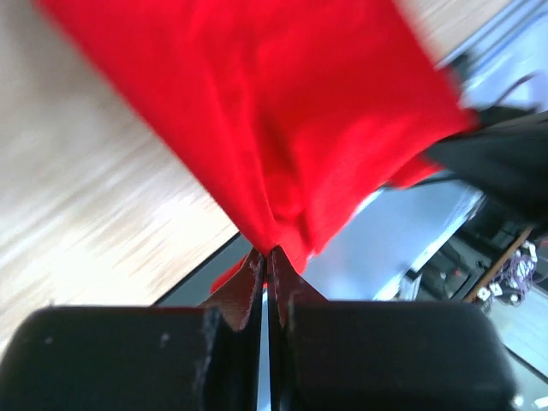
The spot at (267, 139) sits 0.22 m from the camera.
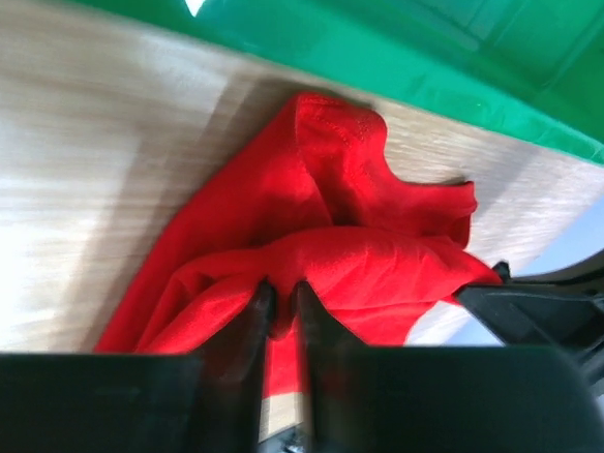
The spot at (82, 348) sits 0.19 m from the camera.
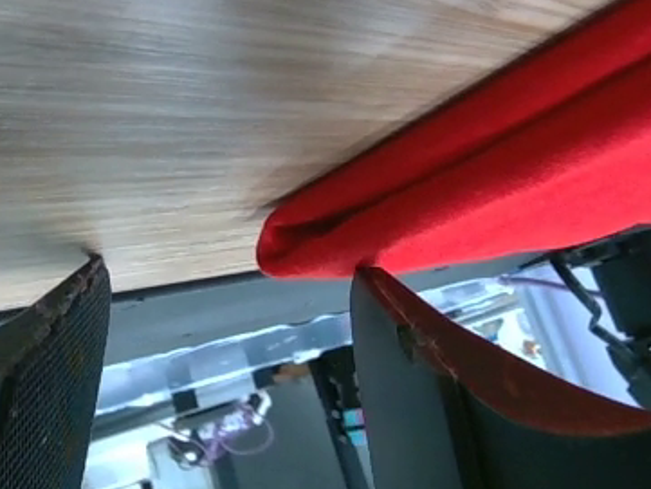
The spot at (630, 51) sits 0.10 m from the camera.
